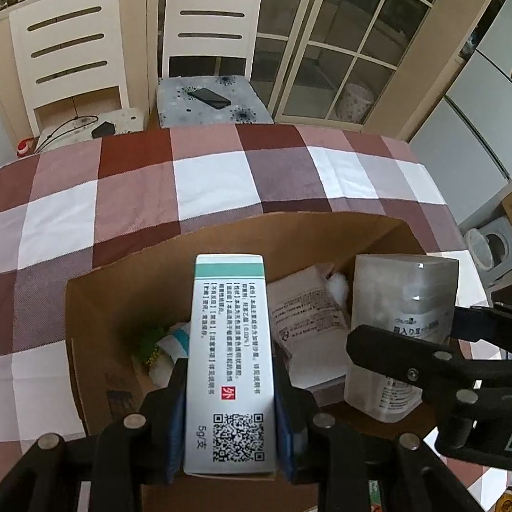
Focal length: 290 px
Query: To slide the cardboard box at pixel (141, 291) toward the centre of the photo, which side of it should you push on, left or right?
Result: left
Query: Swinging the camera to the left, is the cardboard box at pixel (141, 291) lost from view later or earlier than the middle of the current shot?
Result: later
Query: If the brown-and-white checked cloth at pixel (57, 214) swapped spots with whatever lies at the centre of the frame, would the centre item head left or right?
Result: left
